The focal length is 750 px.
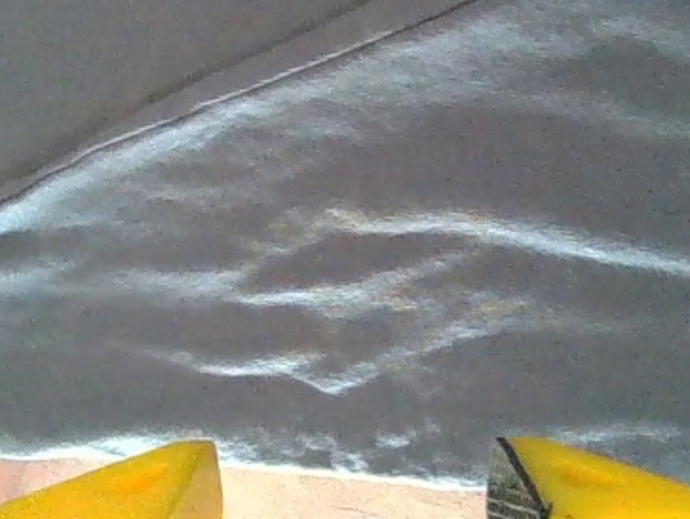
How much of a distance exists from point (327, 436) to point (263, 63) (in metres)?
0.128

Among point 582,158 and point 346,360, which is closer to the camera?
point 582,158

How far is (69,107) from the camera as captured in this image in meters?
0.255

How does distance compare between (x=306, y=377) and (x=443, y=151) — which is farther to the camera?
(x=306, y=377)

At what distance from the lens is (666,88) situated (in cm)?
15.4

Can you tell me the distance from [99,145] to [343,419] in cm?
12.4

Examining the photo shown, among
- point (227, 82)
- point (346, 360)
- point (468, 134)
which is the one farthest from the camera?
point (346, 360)

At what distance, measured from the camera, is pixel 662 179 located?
6.42 inches

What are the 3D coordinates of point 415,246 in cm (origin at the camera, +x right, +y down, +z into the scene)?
(1.9, -0.4, 20.5)

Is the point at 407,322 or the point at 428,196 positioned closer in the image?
the point at 428,196

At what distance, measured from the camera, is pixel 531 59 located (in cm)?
16.6

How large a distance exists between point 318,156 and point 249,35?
0.127 feet

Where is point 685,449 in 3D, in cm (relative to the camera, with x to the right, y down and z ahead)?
(8.5, 4.7, 19.0)

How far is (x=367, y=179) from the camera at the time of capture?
203 mm

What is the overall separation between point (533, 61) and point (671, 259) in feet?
0.180

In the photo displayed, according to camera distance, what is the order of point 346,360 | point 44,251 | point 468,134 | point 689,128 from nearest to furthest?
point 689,128 → point 468,134 → point 346,360 → point 44,251

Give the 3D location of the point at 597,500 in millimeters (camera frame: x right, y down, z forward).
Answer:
(24, 23, 74)

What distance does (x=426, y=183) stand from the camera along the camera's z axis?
19.5cm

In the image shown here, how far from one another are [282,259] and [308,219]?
0.064 feet

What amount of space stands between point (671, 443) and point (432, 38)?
0.385 ft

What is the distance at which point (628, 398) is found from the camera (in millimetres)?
192

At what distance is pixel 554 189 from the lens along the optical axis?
0.177m

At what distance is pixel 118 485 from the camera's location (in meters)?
0.080
